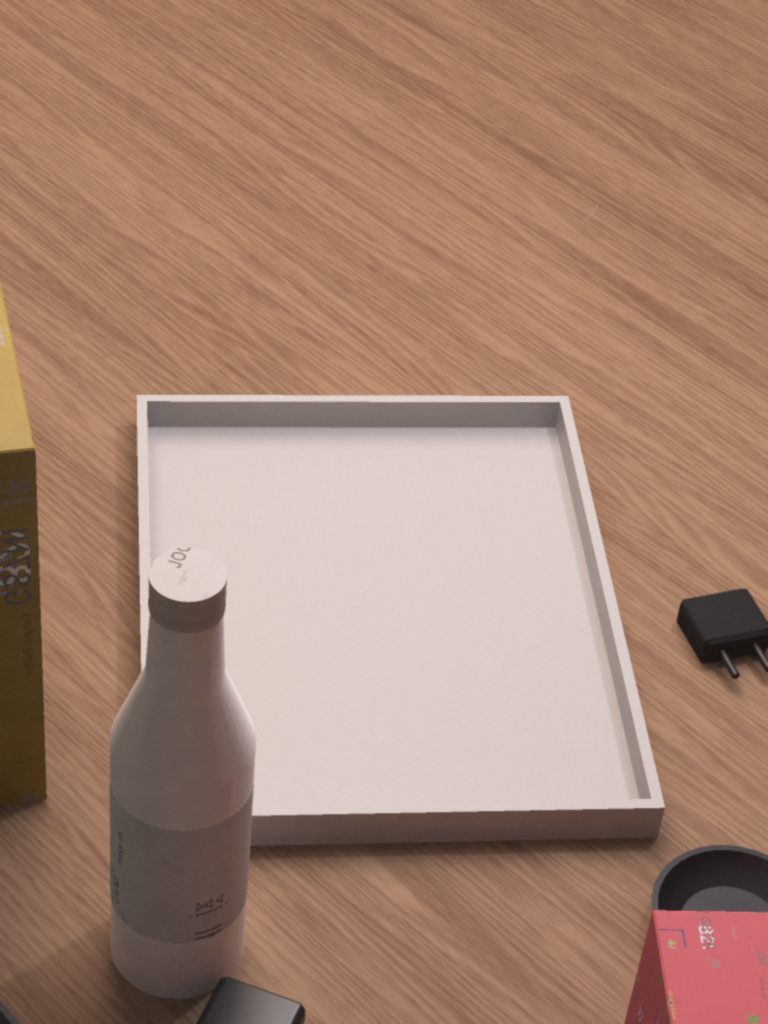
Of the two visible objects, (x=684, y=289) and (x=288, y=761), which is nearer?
(x=288, y=761)

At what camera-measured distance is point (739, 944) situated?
2.628 feet

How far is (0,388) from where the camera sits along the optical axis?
96.0cm

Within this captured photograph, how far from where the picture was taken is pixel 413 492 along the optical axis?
1.260 meters

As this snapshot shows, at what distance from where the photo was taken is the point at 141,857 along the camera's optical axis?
944mm

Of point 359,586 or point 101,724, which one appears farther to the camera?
point 359,586

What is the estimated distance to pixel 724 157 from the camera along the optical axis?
5.063ft

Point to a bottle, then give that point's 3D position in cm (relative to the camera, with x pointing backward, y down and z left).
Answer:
(181, 792), at (-91.1, 11.2, 8.1)

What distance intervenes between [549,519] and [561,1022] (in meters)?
0.329

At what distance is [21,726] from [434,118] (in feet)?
2.160

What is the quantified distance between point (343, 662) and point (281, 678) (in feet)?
0.111

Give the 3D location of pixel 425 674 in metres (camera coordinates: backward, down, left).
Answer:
(-1.157, 0.083, -0.021)

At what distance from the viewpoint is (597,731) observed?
3.732 feet

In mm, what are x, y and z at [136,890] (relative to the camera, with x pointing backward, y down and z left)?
(-960, 160, 104)

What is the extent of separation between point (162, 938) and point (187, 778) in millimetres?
102

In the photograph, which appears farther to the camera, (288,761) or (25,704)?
(288,761)

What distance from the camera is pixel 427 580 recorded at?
1209 millimetres

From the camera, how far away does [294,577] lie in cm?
120.2
